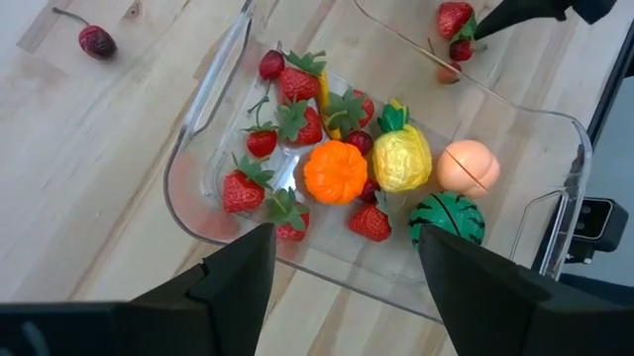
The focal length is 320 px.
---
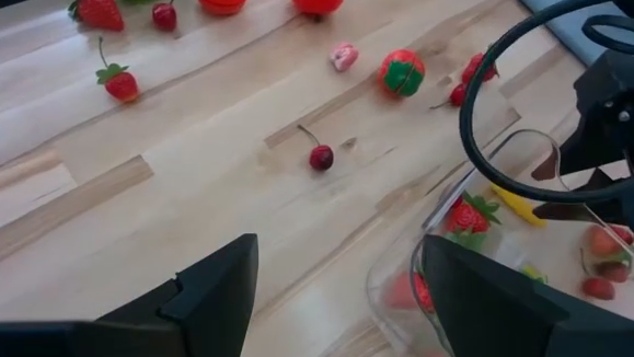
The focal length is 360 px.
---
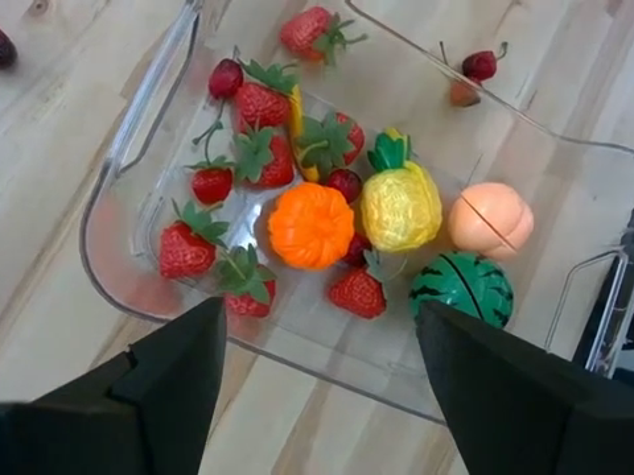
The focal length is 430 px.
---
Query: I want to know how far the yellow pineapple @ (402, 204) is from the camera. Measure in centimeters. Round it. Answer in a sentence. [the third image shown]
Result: I'd estimate 25 cm.
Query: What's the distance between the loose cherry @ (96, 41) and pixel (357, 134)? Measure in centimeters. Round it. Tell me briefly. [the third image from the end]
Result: Roughly 20 cm in a straight line.
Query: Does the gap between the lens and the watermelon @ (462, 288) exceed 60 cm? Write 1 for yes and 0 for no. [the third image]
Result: 0
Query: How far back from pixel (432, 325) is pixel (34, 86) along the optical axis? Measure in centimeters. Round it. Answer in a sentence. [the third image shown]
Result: I'd say 13 cm.
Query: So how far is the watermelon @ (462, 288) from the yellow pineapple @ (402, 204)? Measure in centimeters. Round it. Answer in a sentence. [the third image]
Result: That's roughly 6 cm.
